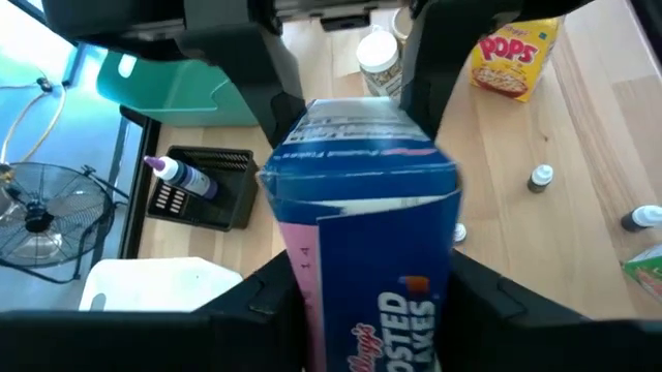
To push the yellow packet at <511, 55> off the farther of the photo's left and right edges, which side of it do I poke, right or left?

right

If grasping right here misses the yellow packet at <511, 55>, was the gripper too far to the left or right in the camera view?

left

